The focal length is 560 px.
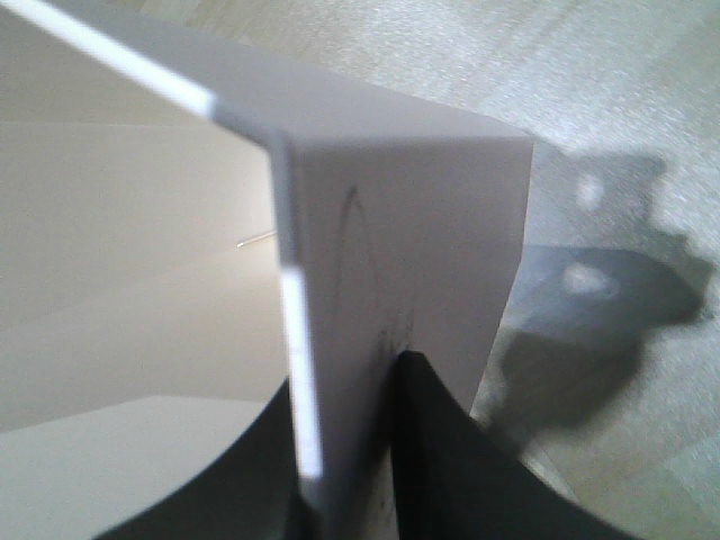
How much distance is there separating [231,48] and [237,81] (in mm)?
31

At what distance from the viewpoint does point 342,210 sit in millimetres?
76

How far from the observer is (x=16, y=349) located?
0.32 m

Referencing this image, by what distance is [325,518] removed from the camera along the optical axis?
3.30 inches

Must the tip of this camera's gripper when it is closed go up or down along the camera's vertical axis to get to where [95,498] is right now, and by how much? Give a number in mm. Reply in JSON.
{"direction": "down", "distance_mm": 80}

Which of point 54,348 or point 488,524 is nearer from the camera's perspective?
point 488,524

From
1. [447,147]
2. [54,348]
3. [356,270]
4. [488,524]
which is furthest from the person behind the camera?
[54,348]

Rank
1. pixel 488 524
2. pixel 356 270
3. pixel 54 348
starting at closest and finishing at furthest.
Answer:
1. pixel 488 524
2. pixel 356 270
3. pixel 54 348

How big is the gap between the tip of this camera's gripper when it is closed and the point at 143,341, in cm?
27.8

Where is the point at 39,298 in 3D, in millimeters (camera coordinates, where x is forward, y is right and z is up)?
(345, -200, -30)

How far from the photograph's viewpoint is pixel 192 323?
0.37 meters

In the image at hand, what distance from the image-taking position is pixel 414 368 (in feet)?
0.35

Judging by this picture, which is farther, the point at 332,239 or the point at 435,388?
the point at 435,388

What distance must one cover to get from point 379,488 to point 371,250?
0.174 feet

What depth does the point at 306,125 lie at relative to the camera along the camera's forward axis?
7.3 cm

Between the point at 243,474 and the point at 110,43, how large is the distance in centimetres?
5.8

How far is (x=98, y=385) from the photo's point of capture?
1.041ft

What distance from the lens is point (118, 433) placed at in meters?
0.28

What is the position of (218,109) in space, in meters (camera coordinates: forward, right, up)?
(0.068, -0.018, 0.017)

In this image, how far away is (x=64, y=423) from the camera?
0.924 feet

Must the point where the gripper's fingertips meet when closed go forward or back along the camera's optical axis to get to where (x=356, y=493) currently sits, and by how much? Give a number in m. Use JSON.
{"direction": "back", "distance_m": 0.028}

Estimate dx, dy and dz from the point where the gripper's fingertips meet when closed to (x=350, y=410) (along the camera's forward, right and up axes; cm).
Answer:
(-3.2, -0.2, 0.5)

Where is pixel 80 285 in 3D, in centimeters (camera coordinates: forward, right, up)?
(37.8, -19.1, -2.3)

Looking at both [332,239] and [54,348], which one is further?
[54,348]

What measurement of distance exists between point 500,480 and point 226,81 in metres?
0.07

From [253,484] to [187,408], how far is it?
10.03 inches
